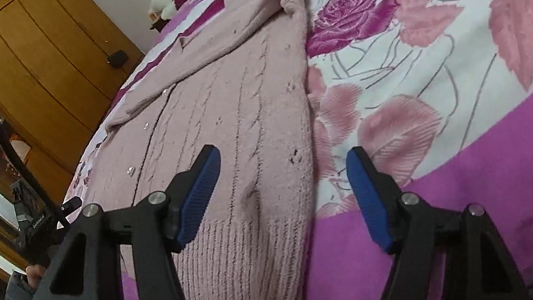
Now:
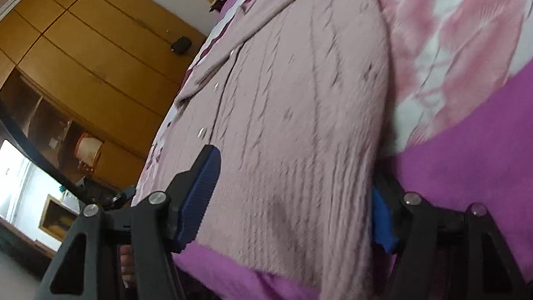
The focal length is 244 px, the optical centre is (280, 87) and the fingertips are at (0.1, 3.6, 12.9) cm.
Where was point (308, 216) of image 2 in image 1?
[226, 270]
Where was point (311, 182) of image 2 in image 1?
[227, 241]
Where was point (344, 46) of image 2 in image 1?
[267, 122]
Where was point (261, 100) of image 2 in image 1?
[188, 155]
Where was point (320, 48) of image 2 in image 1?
[246, 118]
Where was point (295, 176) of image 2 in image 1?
[214, 234]
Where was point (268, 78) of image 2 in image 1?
[196, 133]
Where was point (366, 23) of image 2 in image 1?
[291, 106]
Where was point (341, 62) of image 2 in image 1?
[262, 138]
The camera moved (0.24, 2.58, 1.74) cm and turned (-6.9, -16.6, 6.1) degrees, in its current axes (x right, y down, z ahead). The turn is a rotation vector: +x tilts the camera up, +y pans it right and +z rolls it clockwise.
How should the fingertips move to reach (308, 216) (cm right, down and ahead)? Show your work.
In image 1: (226, 270)
Lens distortion: too large to triangulate
Estimated depth ≈ 10.3 cm
Right of the camera ≈ 1.3 cm
Down from the camera ≈ 6.1 cm
From the fingertips = (right, down, depth) − fingertips = (1.3, 6.1, 10.3) − (0.1, 3.6, 12.9) = (1.2, 2.5, -2.6) cm
Is that point where the fingertips would close? maybe
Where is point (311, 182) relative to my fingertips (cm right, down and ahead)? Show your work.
In image 1: (227, 241)
Lens distortion: too large to triangulate
Estimated depth ≈ 11.1 cm
Right of the camera ≈ 1.5 cm
Down from the camera ≈ 4.6 cm
From the fingertips = (right, down, depth) − fingertips = (1.5, 4.6, 11.1) − (0.1, 3.6, 12.9) = (1.4, 1.0, -1.8) cm
Is that point where the fingertips would close? yes
